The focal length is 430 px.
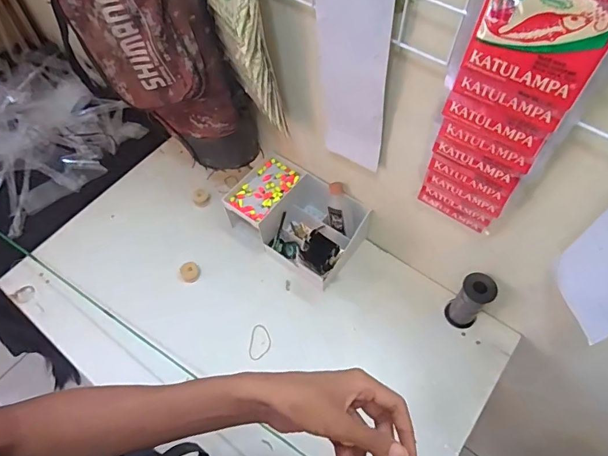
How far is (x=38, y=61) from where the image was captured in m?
1.065

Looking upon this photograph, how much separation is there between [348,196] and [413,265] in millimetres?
176

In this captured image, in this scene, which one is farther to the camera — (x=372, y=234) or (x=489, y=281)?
(x=372, y=234)

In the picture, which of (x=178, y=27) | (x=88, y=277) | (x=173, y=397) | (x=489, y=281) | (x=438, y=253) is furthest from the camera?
(x=88, y=277)

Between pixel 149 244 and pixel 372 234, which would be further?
pixel 149 244

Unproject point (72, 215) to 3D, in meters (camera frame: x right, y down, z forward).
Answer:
(-0.471, -0.027, 0.863)

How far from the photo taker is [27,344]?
95.3 centimetres

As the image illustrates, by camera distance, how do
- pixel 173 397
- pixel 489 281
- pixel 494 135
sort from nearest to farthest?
pixel 173 397 → pixel 494 135 → pixel 489 281

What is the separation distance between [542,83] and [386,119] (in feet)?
0.710

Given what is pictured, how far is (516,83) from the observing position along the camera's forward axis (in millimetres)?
372

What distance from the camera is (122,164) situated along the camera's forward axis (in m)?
0.913

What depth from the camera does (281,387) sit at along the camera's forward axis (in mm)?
375

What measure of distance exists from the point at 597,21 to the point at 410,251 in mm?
501

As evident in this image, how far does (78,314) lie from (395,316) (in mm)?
591

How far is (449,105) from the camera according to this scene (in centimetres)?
43.7

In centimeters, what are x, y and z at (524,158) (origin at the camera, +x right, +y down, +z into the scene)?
(22.1, -7.0, 42.9)

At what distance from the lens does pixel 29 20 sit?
1041 millimetres

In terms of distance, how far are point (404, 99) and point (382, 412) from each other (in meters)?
0.354

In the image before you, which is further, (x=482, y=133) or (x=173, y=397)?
(x=482, y=133)

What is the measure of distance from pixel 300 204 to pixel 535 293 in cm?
42.4

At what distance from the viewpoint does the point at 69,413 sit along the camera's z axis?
37.8cm

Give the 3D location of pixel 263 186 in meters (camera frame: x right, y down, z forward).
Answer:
(-0.074, -0.076, 0.787)

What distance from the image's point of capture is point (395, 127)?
560mm
